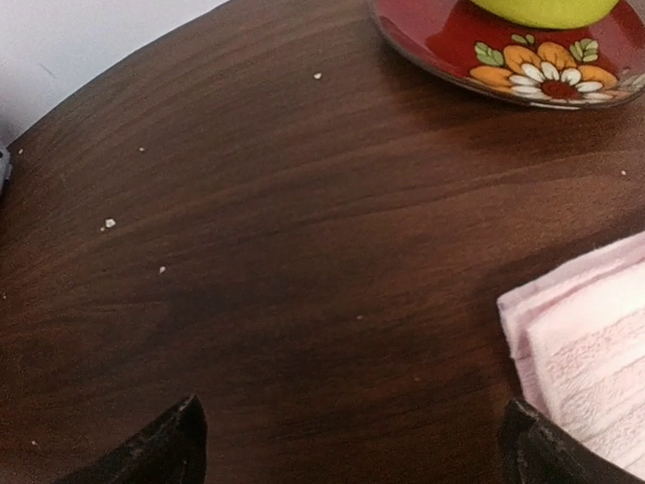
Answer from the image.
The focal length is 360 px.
Gust hitting the plate at pixel (x=597, y=65) on its outward-facing side: would it move left or right in the photo?
Answer: left
If one arm comes in from the left edge of the photo and another from the right, which arm is nearer to the plate at pixel (x=597, y=65), right or left?
Answer: right
